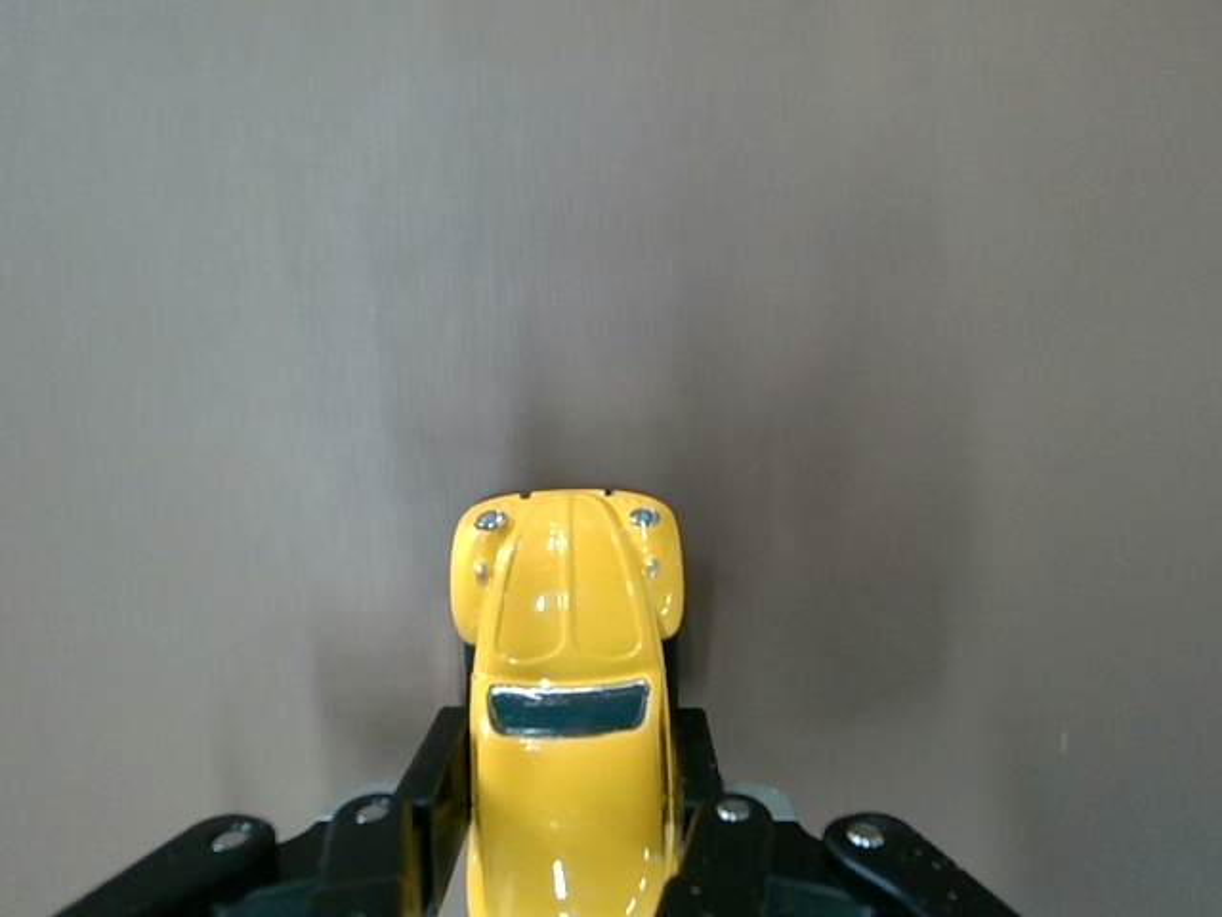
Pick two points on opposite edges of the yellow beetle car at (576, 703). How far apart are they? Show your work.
Physical size ~ 3.7 cm
Endpoints: (470, 703), (669, 703)
Apparent size = 669 - 470 = 199 px
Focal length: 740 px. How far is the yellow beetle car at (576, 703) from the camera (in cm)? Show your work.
Distance = focal length * physical size / apparent size = 740 * 3.7 / 199 = 13.8 cm
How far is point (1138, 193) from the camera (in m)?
0.167
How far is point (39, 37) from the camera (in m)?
0.151
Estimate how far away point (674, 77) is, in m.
0.159
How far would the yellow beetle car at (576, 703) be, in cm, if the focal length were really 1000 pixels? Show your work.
Distance = focal length * physical size / apparent size = 1000 * 3.7 / 199 = 18.6 cm
